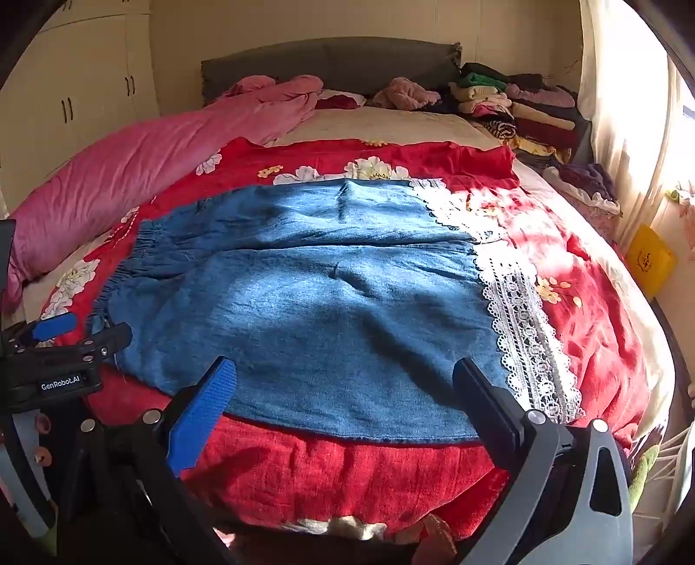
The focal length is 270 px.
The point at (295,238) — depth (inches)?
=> 11.3 inches
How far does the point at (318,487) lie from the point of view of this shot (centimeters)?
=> 15.5 centimeters
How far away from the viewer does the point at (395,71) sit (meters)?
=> 1.458 meters
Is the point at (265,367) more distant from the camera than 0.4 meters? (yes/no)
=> No
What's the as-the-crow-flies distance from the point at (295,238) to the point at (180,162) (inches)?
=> 19.8 inches
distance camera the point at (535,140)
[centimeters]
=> 120.5 centimeters
